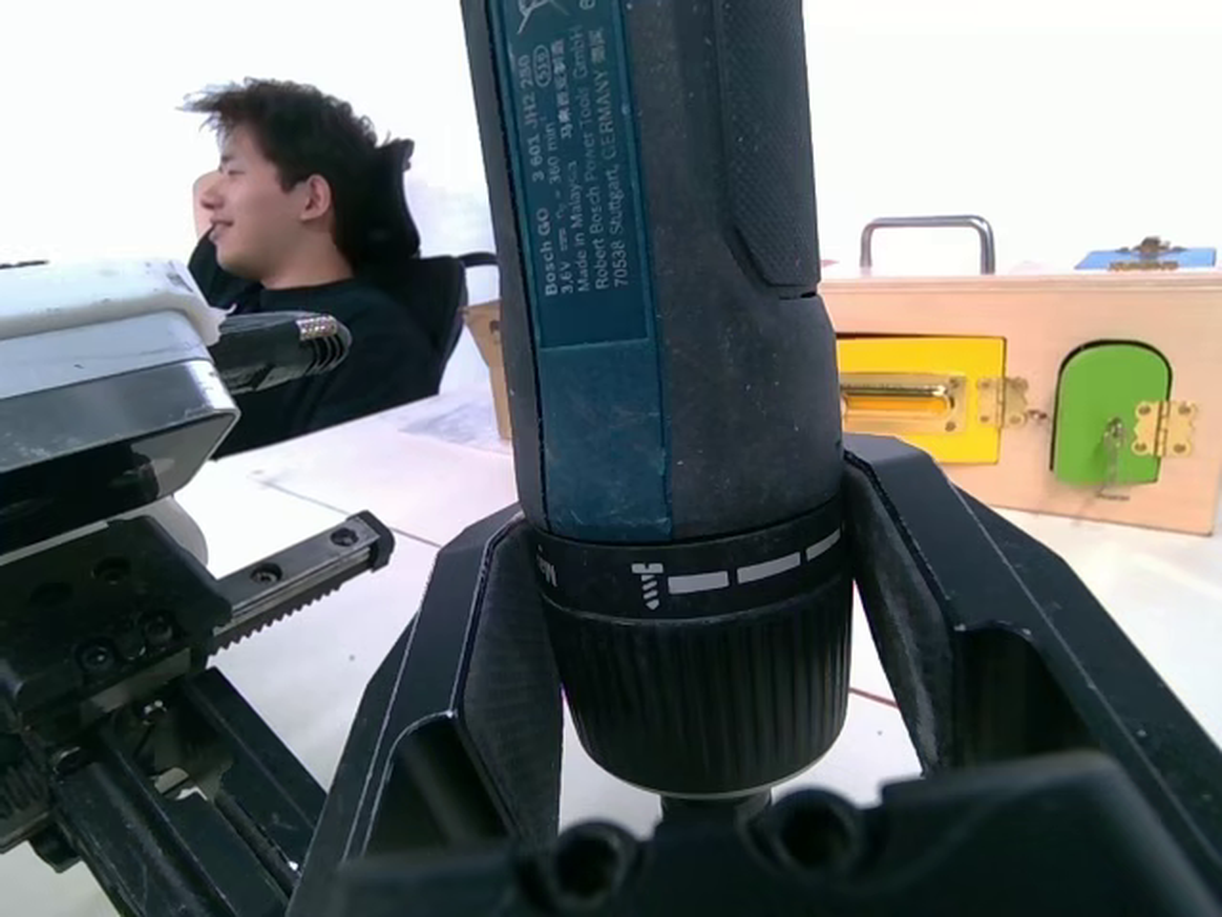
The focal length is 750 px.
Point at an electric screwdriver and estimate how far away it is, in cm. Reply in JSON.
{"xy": [669, 335], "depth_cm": 7.0}
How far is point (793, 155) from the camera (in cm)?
7.2
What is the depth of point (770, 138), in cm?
7.0
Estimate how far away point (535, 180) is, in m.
0.07
